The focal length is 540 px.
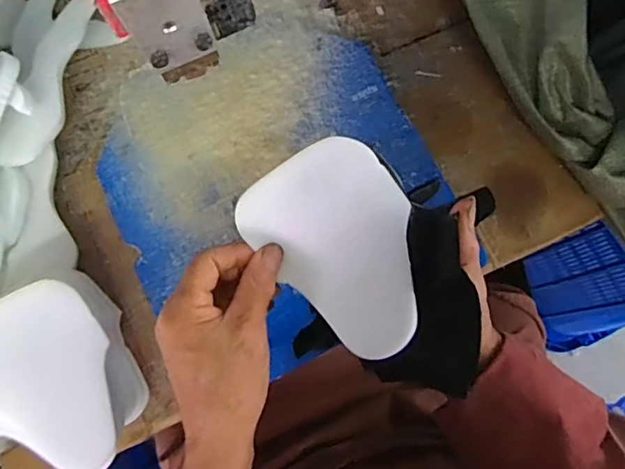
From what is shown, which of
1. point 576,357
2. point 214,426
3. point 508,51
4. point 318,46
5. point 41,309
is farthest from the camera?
point 576,357

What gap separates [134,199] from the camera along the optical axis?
518mm

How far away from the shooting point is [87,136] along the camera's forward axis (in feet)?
1.761

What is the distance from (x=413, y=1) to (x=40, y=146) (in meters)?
0.394

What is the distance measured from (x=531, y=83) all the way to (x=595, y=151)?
8.7cm

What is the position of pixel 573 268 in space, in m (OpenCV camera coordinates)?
(0.443, 0.057, 0.922)

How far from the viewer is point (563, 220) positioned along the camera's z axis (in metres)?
0.526

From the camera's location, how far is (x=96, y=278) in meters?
0.507

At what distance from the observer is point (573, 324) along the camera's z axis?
3.598 feet

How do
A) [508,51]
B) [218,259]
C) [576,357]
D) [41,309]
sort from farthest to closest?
[576,357], [508,51], [41,309], [218,259]

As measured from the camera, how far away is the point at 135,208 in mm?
517

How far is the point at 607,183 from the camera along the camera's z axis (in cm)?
48.0

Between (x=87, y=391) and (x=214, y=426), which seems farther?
(x=87, y=391)

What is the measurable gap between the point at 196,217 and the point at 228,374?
23.4 centimetres

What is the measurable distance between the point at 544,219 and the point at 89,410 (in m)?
0.434

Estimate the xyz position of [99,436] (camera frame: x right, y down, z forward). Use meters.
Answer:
(-0.160, 0.152, 0.408)

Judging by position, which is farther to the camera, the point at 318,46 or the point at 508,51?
the point at 318,46

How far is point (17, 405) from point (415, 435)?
1.125ft

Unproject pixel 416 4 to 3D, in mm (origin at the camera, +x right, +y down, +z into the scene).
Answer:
(107, -239, 563)

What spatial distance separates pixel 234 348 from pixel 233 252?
0.067 meters

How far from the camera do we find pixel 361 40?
553 mm

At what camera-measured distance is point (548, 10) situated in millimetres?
450

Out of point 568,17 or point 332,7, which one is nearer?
point 568,17
